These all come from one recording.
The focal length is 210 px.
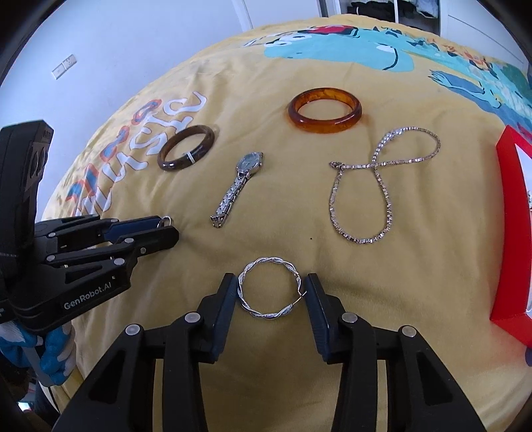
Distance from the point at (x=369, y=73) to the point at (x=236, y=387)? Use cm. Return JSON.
{"estimate_cm": 36.3}
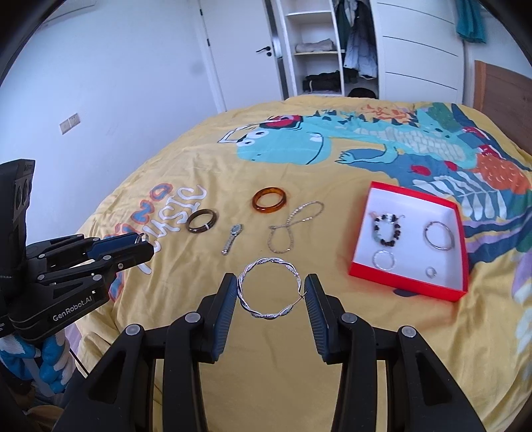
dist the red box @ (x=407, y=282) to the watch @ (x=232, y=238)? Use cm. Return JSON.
{"estimate_cm": 31.8}
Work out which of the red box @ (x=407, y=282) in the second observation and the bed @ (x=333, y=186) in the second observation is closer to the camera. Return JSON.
{"estimate": "red box"}
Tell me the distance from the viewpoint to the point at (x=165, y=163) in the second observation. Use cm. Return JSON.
{"estimate_cm": 73.9}
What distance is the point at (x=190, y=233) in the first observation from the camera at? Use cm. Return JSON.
{"estimate_cm": 15.1}
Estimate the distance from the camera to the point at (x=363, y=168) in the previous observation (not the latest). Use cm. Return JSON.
{"estimate_cm": 14.0}
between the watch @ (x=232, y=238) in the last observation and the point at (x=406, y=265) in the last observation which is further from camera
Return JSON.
{"estimate": "watch @ (x=232, y=238) in the last observation"}
